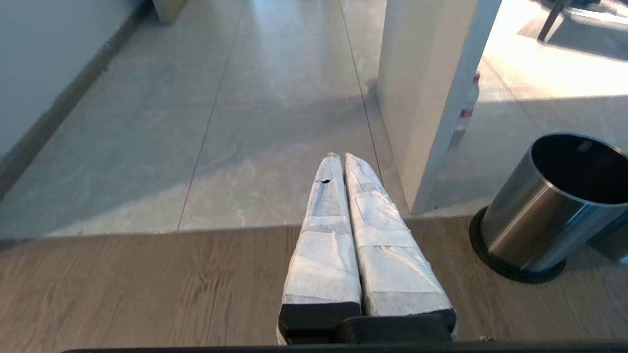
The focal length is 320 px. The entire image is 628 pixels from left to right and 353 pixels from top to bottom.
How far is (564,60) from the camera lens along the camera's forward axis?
4.781 feet

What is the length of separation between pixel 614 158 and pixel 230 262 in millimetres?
892

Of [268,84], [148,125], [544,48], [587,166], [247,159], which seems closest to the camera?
[587,166]

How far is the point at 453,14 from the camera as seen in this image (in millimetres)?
565

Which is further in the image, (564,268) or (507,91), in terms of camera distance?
(507,91)

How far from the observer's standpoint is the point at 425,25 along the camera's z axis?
705mm

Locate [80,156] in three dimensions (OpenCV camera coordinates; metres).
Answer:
(-0.842, -0.091, 1.143)

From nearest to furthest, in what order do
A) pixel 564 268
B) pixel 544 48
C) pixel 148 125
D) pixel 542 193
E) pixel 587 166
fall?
pixel 542 193 → pixel 587 166 → pixel 564 268 → pixel 148 125 → pixel 544 48

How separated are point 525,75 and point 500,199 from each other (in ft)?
3.097

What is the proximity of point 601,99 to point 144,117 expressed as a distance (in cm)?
182.7

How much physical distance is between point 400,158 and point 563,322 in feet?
1.848

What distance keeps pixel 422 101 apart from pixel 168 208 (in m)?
0.781

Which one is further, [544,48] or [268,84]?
[544,48]

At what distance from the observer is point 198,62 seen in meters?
1.580

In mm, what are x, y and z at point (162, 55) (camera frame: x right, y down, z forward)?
(-786, -652, 1641)

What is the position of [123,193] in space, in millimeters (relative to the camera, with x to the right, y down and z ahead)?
(-606, 40, 1012)

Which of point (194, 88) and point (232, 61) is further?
point (232, 61)

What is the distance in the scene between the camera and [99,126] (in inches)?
49.62

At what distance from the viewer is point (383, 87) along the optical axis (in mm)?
1184

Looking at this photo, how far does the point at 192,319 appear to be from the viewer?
742 mm

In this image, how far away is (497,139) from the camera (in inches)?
43.82

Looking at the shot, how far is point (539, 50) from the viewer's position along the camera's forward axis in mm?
1526

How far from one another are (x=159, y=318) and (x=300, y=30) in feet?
5.236
